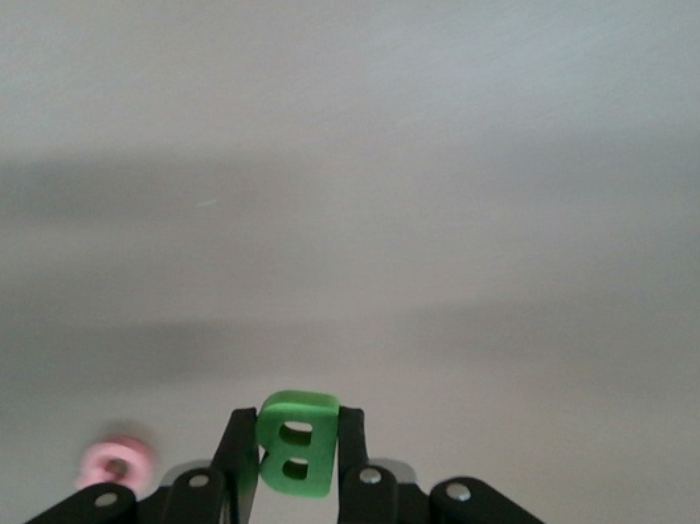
the surface at (504,23) depth from viewpoint: 23.7 cm.
the surface at (547,335) camera range: 28.4 cm.
the surface at (318,23)-to-surface at (539,281) depth gap: 4.7 cm.
range the surface at (155,40) to the surface at (361,20): 9.3 cm.
depth at the surface at (385,192): 25.2 cm.
